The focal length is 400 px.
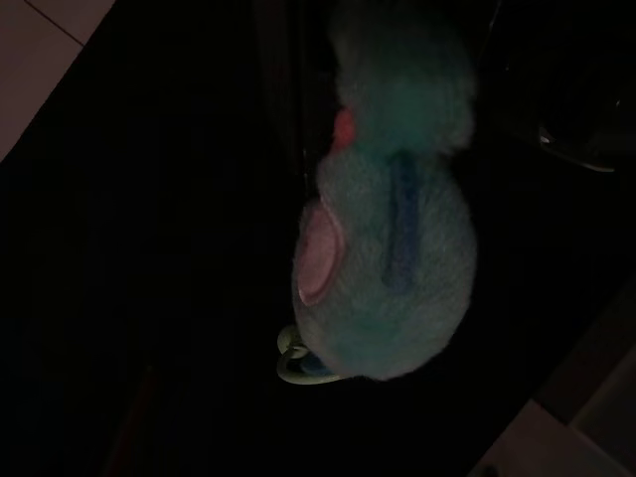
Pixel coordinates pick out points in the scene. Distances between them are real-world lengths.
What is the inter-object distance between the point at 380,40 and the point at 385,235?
35 millimetres

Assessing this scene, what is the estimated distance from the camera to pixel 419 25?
0.069 metres

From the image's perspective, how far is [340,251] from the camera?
7.1cm

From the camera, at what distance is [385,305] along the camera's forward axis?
0.068m

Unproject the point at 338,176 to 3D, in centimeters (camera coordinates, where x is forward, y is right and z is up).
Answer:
(7.0, 0.3, 1.3)

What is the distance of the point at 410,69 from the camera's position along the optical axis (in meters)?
0.068

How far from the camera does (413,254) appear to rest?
65 mm

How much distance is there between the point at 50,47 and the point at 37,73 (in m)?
0.047

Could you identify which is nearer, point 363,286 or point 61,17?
point 363,286

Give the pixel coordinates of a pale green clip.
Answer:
(295, 365)

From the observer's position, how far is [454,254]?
69 millimetres

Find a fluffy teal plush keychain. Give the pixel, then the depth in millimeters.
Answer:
(393, 249), 64 millimeters

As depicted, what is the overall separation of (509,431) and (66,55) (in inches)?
42.69

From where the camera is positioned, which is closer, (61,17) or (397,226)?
(397,226)

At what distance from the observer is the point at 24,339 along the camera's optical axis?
723 millimetres

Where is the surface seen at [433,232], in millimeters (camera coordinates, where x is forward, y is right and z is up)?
(66, 19, 3)

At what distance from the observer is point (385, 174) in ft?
0.216
